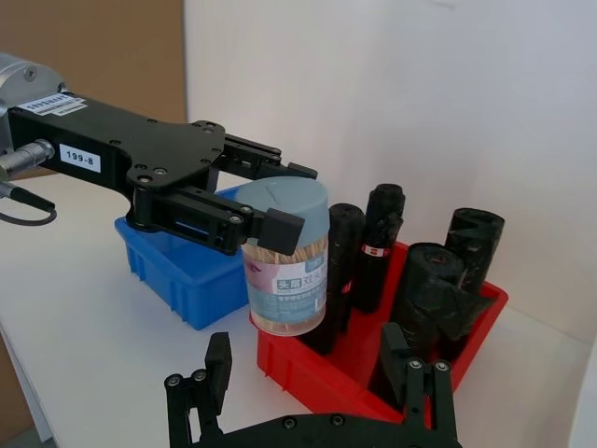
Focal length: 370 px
- What's farther from the viewpoint: the point at [90, 357] or the jar @ [286, 262]?
= point at [90, 357]
- Can you tell how far the point at [370, 123] is from the camera? Answer in mm. Roughly is fine.
= 567
- Quick one: the point at [537, 211] or the point at [277, 190], which is farther out from the camera?
= point at [537, 211]
- How far off is the point at [366, 283] from whoever took this picture? Answer in mm. Roughly is fine.
= 438
- Check: the point at [407, 85] nearer than 1000 millimeters to camera? Write 1 for yes and 0 for no.
= 1
